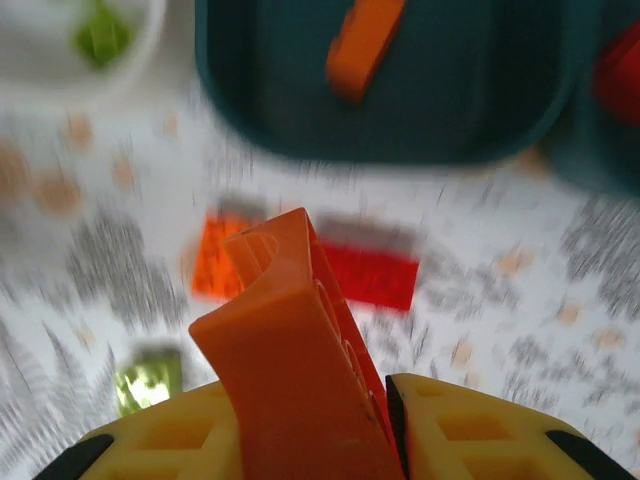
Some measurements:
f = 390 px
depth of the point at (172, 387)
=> 0.228 metres
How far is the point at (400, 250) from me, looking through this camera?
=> 0.235 metres
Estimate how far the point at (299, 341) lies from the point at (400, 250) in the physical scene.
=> 0.184 metres
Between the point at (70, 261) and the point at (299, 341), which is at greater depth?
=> the point at (70, 261)
